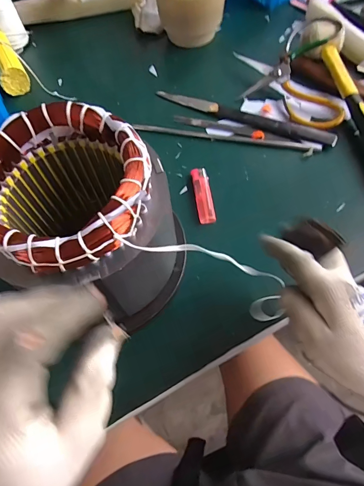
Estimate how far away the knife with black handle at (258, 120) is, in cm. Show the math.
Edge pixels: (156, 94), (336, 143)
Real size ≈ 27.1 cm
Apparent size = √((336 - 156)² + (143 - 94)²) = 187 px
Focal length ≈ 340 px
Depth = focal length · real size / apparent size = 340 · 27.1 / 187 = 49.3 cm
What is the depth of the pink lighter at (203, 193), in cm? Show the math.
Edge pixels: (198, 168), (208, 224)
Real size ≈ 7.2 cm
Apparent size = √((208 - 198)² + (224 - 168)²) = 57 px
Depth = focal length · real size / apparent size = 340 · 7.2 / 57 = 42.9 cm
